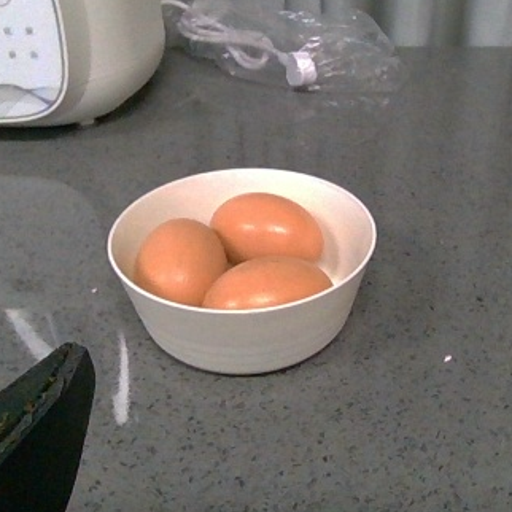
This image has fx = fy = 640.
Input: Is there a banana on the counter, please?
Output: No, there isn't.
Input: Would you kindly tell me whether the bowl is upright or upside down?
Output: The bowl is upright.
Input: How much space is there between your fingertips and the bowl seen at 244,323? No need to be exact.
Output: Roughly 141 millimeters.
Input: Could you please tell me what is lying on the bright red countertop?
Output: The countertop is actually grey and speckled, and a bowl of eggs sits on it.
